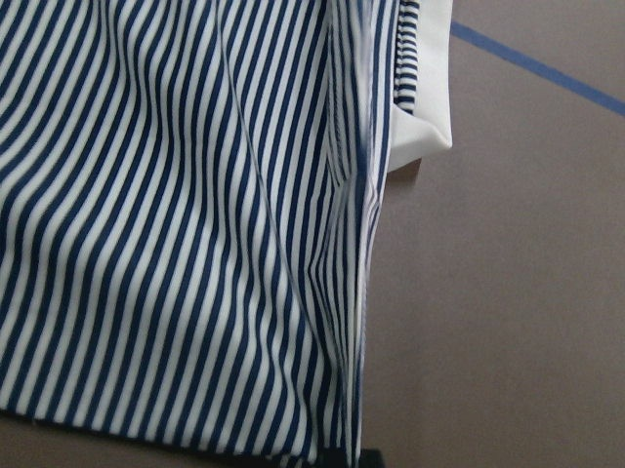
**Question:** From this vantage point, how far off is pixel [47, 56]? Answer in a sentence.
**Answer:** The estimated depth of pixel [47, 56] from the camera is 185 mm.

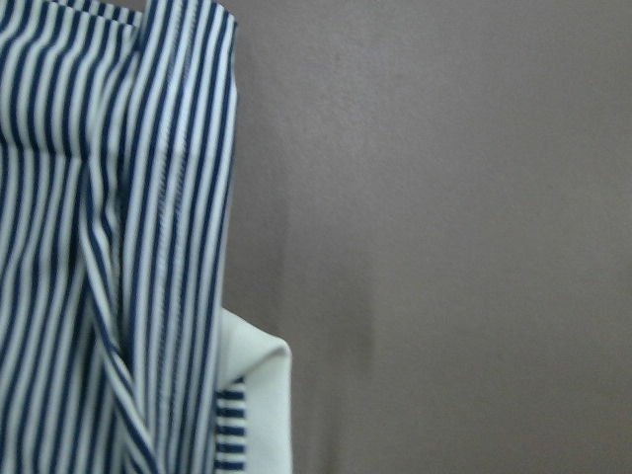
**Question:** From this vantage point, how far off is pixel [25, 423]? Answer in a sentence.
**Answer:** The estimated depth of pixel [25, 423] from the camera is 162 mm.

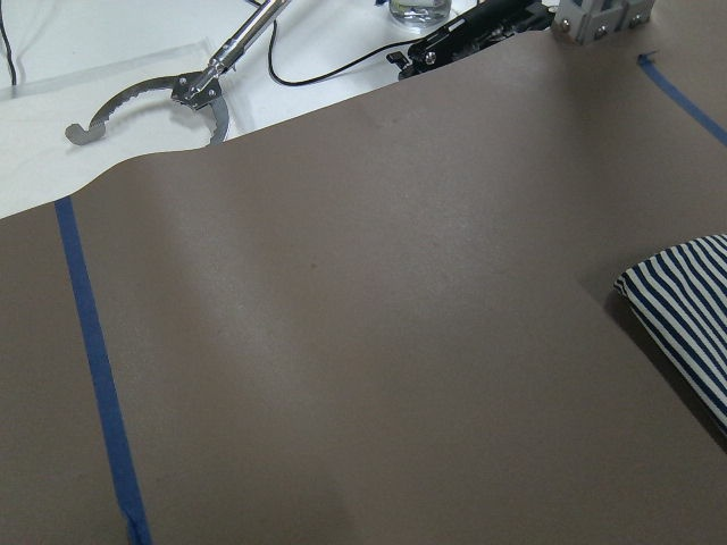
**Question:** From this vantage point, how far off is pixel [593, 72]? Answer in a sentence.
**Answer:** The estimated depth of pixel [593, 72] from the camera is 375 mm.

